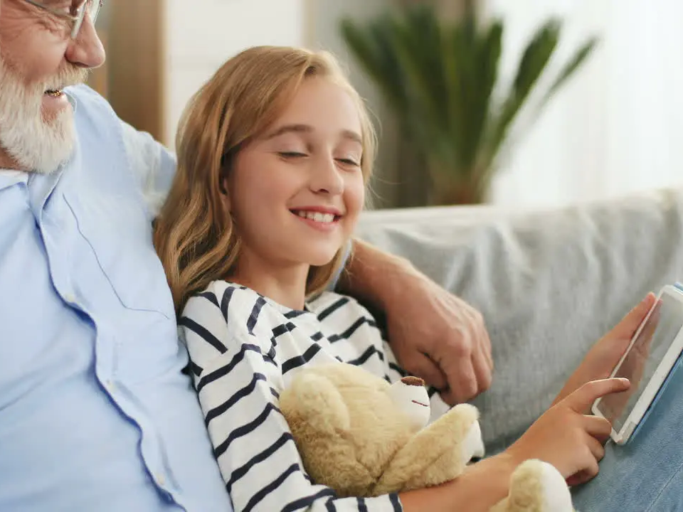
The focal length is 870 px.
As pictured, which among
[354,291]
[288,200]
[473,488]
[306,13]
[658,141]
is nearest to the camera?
[473,488]

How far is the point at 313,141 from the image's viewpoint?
1.32 m

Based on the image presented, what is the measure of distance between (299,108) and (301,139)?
0.16 feet

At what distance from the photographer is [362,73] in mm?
4534

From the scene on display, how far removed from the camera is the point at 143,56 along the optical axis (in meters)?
3.93

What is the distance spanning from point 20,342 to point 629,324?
897 mm

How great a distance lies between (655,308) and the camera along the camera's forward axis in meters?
1.34

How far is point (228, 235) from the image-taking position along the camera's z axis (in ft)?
4.38

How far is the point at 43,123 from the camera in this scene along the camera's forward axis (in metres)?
1.18

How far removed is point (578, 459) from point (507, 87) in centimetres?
275

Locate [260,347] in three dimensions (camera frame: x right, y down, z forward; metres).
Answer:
(-0.11, 0.12, 1.18)

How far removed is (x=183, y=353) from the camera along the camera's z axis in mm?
1247

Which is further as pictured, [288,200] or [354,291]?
[354,291]

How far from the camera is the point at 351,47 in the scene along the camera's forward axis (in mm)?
3927

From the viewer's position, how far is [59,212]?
118 centimetres

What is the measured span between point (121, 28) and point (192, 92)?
1.83ft

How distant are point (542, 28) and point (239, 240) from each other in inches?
93.9

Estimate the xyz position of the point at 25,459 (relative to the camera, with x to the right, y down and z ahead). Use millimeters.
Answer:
(-367, 237, 994)

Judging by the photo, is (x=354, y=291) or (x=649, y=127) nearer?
(x=354, y=291)

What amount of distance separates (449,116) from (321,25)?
114 cm

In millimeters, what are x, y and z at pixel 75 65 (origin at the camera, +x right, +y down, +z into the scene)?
(-379, -272, 1225)

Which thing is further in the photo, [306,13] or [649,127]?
[306,13]

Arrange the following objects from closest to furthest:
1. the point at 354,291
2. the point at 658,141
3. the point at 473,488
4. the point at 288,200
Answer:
1. the point at 473,488
2. the point at 288,200
3. the point at 354,291
4. the point at 658,141
